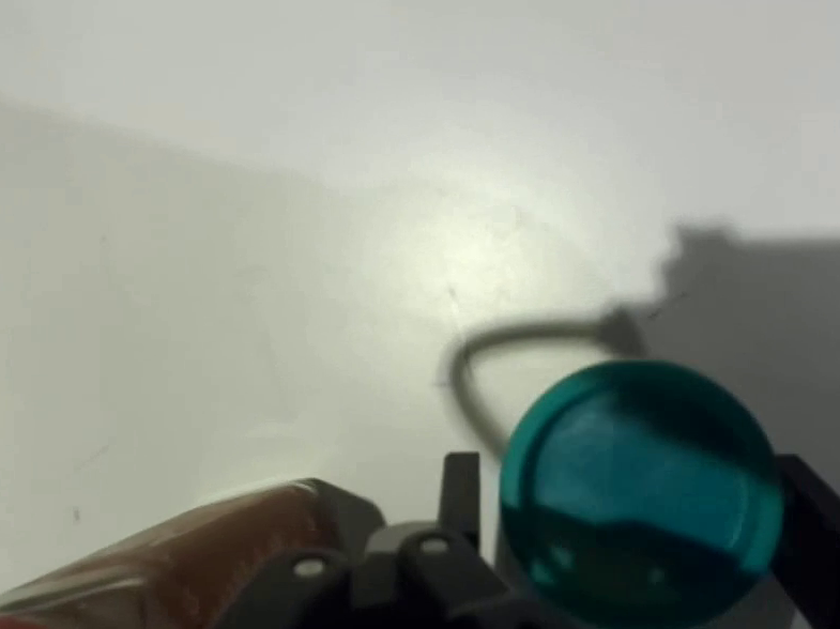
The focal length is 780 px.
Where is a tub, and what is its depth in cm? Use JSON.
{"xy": [643, 497], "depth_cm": 14.3}
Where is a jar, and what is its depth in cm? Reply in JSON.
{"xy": [103, 627], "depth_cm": 13.1}
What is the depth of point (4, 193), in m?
0.223
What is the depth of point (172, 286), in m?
0.215
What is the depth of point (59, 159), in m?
0.218
